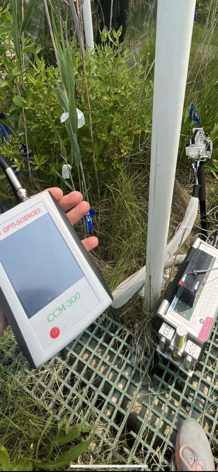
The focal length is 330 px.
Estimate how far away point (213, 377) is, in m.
1.214
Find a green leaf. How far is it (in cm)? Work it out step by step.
Position in the image: (72, 106)
Opposite edges: (70, 73), (74, 132)
Size in the image = √((74 - 70)² + (132 - 73)²) = 59 px
True size ≈ 17.0 cm
Distance from the camera = focal length · true size / size in the image = 330 · 17.0 / 59 = 95.1 cm
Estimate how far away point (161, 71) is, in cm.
72.4
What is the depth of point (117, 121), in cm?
132.3
